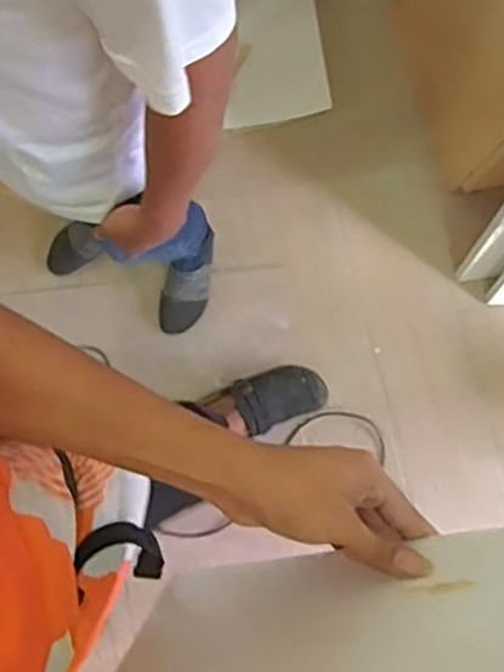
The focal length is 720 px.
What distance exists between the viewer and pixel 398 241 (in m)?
1.659

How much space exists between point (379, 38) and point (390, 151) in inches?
11.77

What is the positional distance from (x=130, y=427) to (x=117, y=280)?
1177 millimetres

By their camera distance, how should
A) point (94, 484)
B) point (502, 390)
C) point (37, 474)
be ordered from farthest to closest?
point (502, 390)
point (94, 484)
point (37, 474)

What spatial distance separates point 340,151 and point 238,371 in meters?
0.575

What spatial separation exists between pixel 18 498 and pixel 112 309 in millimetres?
1178

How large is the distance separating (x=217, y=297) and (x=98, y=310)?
0.269 m

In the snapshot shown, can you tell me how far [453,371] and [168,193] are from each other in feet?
3.434

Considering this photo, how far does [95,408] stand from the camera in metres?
0.446

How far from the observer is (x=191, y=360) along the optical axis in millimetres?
1606

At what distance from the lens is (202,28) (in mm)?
485

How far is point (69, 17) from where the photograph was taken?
19.75 inches

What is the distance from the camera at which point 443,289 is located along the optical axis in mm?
1639

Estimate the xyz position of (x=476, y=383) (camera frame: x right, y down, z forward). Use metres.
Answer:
(0.466, 0.092, 1.568)

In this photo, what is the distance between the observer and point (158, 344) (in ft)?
5.265

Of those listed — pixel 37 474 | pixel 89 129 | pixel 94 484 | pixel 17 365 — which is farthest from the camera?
pixel 89 129

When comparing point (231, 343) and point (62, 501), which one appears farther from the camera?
point (231, 343)

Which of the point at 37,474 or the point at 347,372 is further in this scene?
the point at 347,372

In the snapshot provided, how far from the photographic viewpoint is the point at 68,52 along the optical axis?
1.801 feet

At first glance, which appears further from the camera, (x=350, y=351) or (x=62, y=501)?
(x=350, y=351)

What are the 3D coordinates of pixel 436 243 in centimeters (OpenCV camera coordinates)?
(41.7, -21.4, 165.0)

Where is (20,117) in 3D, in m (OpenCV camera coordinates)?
(-0.215, -0.202, 0.633)

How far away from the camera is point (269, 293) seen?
162.8 centimetres
